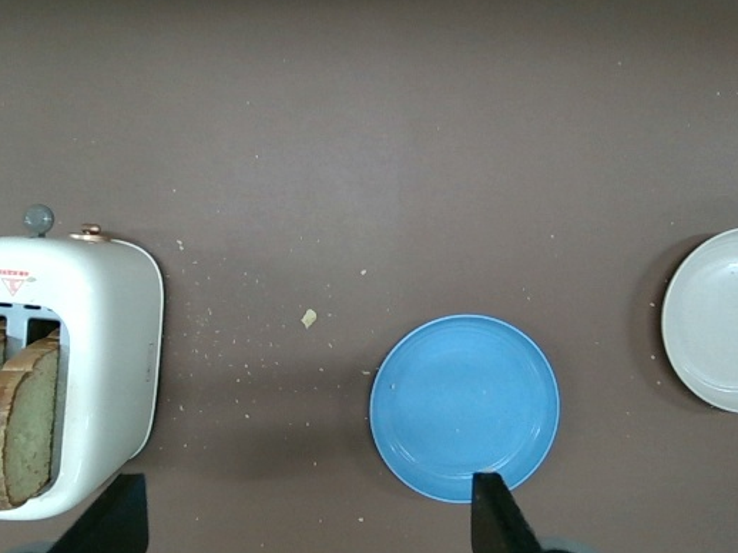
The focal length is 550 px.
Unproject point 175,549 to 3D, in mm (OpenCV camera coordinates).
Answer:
(-209, 295, 585)

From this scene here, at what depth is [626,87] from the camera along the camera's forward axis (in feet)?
1.967

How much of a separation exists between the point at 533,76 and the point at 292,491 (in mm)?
514

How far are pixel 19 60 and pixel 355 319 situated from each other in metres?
0.445

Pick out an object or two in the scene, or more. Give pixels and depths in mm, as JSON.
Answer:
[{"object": "white toaster", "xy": [107, 341], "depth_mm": 433}, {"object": "beige plate", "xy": [737, 319], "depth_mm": 608}, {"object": "blue plate", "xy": [463, 406], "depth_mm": 595}]

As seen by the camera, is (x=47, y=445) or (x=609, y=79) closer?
(x=47, y=445)

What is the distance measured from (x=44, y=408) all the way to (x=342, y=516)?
0.333 metres

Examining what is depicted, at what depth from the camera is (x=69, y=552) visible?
0.364 feet

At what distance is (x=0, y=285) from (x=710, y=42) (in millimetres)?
725

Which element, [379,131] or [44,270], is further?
[379,131]

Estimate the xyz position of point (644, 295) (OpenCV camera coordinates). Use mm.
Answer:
(298, 21, 608)

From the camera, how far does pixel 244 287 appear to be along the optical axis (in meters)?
0.580

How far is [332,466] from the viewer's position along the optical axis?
593 mm

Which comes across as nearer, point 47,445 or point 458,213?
point 47,445

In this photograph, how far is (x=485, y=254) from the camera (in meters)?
0.596

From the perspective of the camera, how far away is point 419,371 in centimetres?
58.9

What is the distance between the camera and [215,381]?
0.581m

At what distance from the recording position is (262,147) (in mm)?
576
